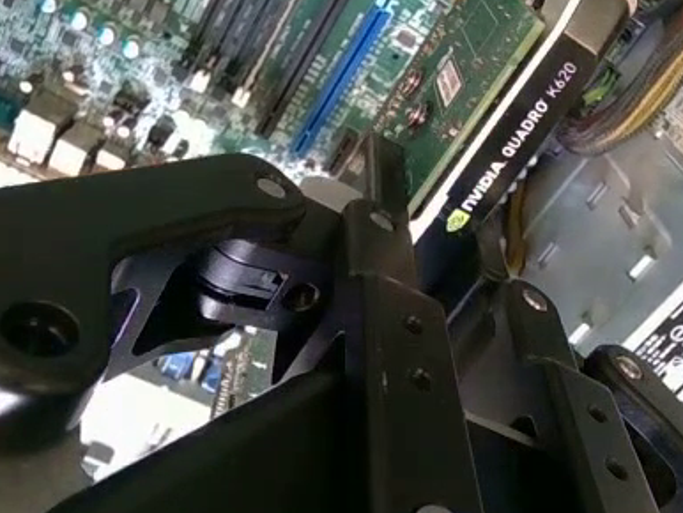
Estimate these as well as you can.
[INFO] the gpu at (510, 92) distance from viewpoint (inches): 5.2
[INFO] the spot at (9, 377) vs the spot at (630, 161) nearer: spot at (9, 377)
[INFO] the spot at (344, 142) camera depth (inches): 14.3
[INFO] the spot at (207, 336) distance from viewpoint (inches): 4.6
[INFO] the spot at (342, 246) observed depth (inches): 4.5
